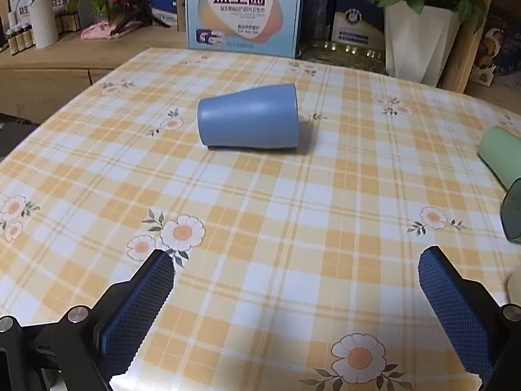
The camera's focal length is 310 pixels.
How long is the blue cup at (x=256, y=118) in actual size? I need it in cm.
10.5
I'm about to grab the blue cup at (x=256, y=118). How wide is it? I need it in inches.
2.4
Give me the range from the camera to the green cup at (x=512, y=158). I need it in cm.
30.7
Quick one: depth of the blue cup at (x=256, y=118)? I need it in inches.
12.0
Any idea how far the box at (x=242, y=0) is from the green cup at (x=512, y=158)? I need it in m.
0.599
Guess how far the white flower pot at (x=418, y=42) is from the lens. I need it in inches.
20.6
